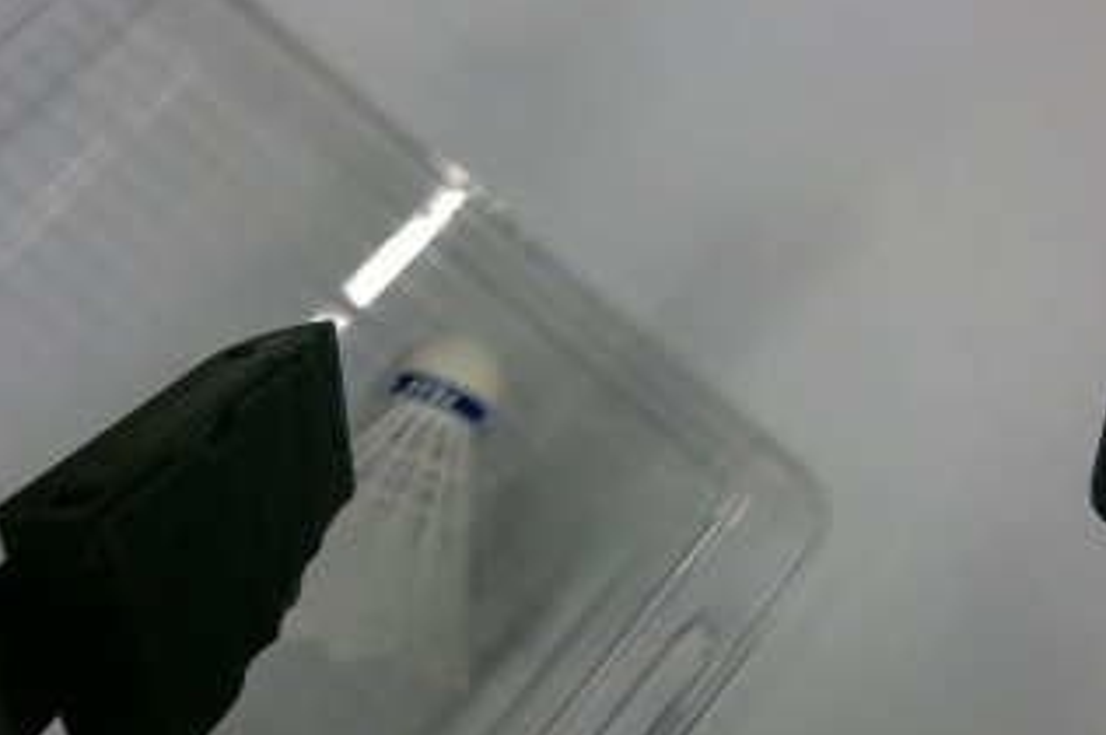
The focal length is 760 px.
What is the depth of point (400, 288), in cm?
21.4
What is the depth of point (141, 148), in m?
0.214
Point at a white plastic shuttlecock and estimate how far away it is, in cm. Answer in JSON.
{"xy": [386, 593], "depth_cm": 20.2}
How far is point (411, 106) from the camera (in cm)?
22.1
